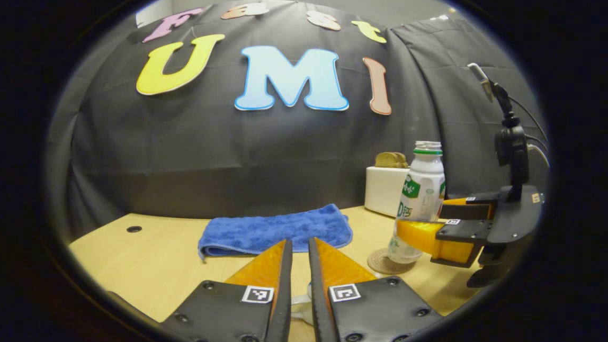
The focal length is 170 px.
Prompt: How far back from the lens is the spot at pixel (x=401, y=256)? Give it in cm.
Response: ~18.8 cm

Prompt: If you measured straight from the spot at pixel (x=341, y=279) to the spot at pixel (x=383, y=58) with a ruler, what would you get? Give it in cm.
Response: ~93.0 cm

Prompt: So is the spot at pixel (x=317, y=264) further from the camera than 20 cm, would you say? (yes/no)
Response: no

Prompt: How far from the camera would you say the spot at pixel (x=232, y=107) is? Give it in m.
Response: ~0.466 m

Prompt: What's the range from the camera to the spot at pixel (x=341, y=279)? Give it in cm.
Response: ~7.7 cm

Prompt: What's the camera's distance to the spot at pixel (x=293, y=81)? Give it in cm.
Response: ~50.0 cm

